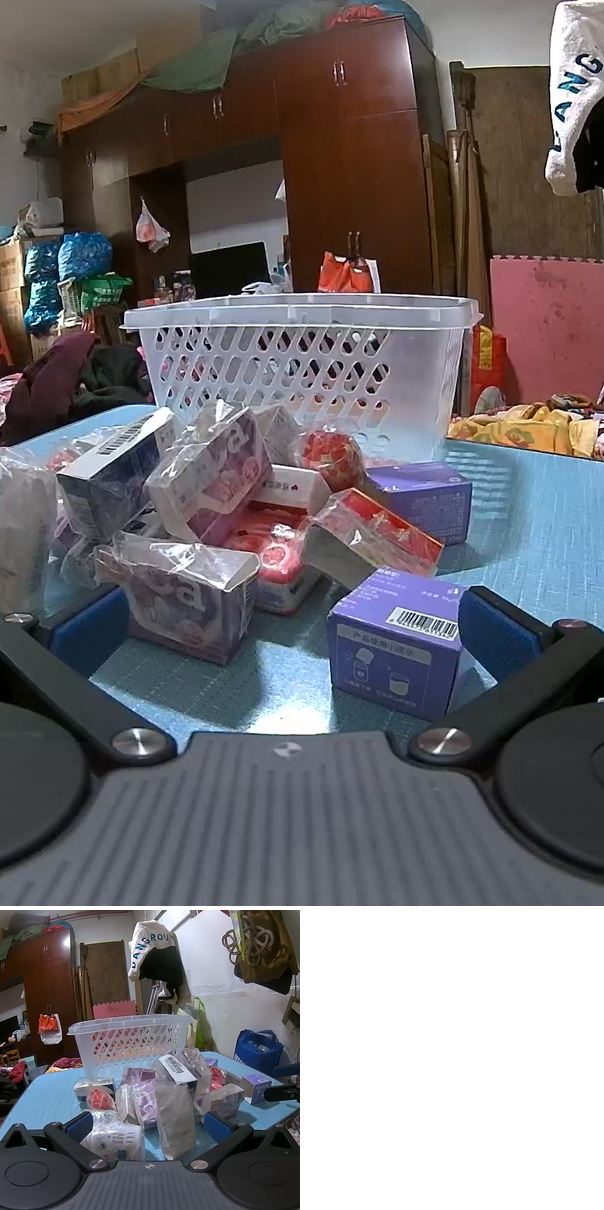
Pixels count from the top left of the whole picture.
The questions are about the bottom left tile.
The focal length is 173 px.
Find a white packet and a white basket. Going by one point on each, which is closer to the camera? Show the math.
White packet: at (115, 1140), depth ≈ 15.3 cm
White basket: at (129, 1043), depth ≈ 35.4 cm
Compare the depths: 15.3 < 35.4
Answer: white packet
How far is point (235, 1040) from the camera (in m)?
0.934
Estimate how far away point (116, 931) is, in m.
2.254
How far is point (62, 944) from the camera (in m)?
1.717
